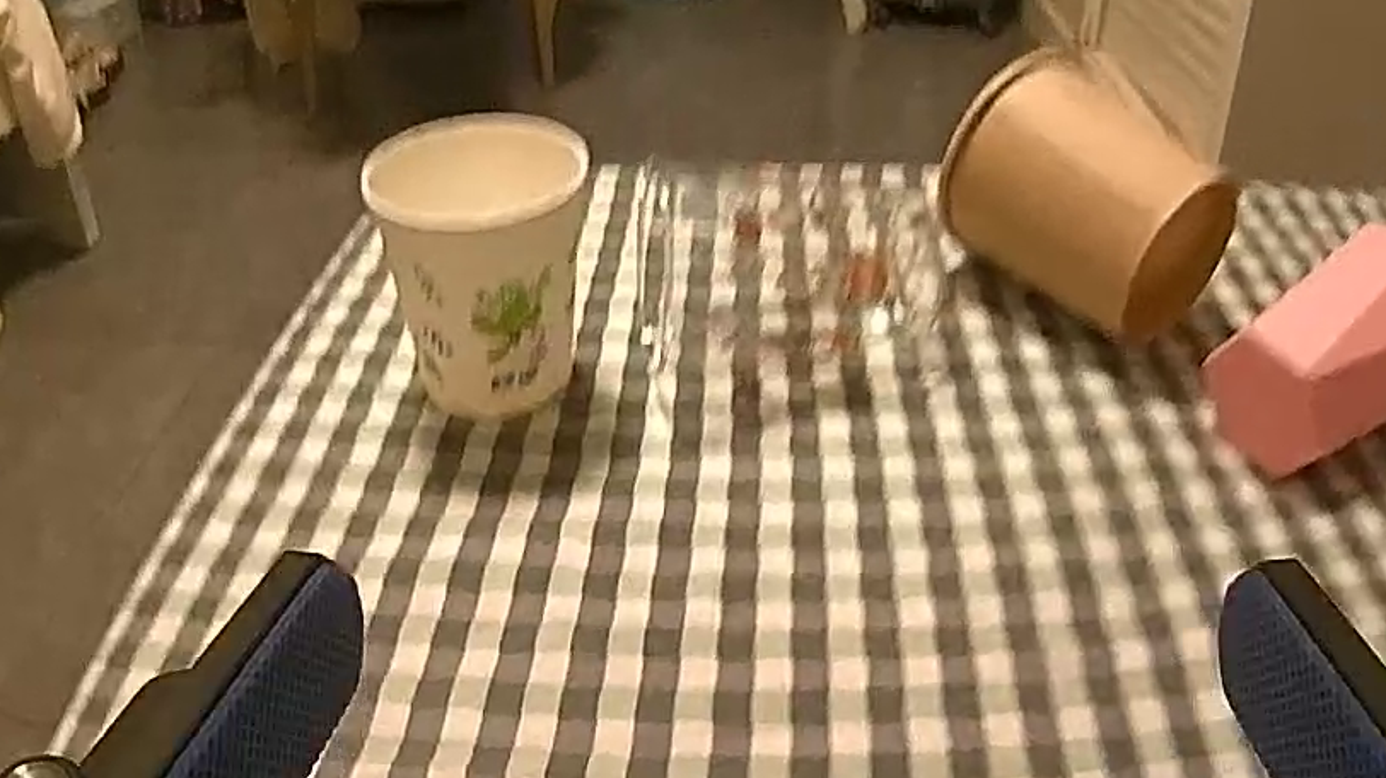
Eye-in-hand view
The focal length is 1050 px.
Q1. Toward the brown paper cup at pixel 1069,188: must the white paper cup at pixel 482,319 shift left or right in the frame?
(A) left (B) right
A1. (B)

Q2. Based on the image, is the white paper cup at pixel 482,319 more than 0.99 inches across?
(A) No (B) Yes
A2. (B)

Q3. With the brown paper cup at pixel 1069,188 as the reference, is the white paper cup at pixel 482,319 down or up on screen?
(A) up (B) down
A3. (B)

